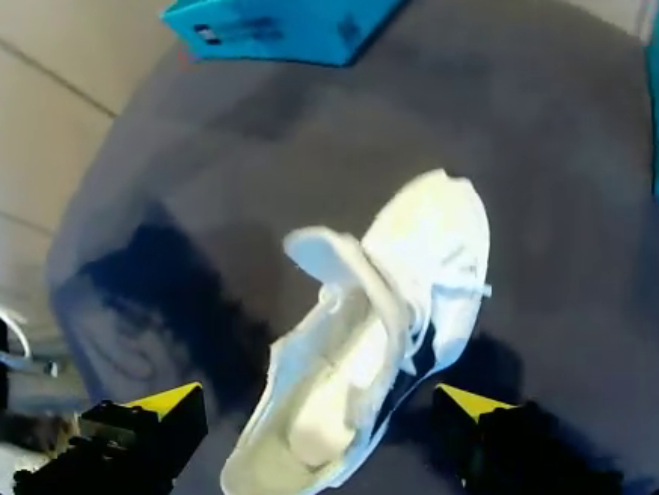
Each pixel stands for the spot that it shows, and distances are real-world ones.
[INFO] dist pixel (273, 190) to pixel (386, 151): 13 cm
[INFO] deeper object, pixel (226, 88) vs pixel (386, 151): pixel (226, 88)
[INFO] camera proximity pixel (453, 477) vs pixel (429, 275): pixel (429, 275)
